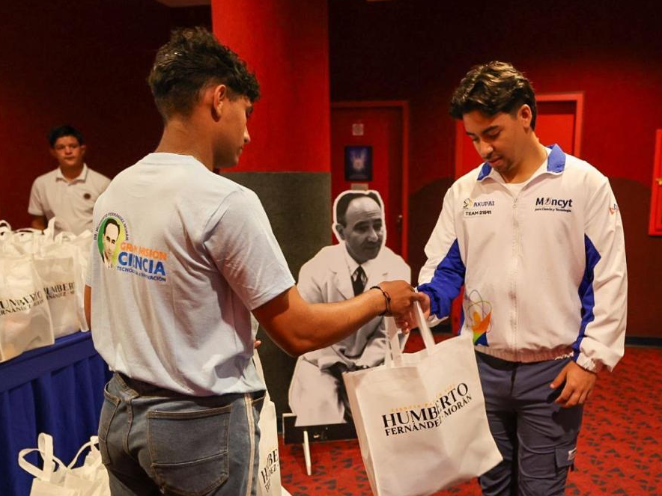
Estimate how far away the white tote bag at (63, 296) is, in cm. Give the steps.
Endpoints: (51, 254), (73, 333)
Actual size ≈ 33.5 cm
Apparent size = sqrt((73 - 51)^2 + (333 - 254)^2) = 82 px
Focal length ≈ 550 px
Distance = focal length * actual size / apparent size = 550 * 33.5 / 82 = 224.7 cm
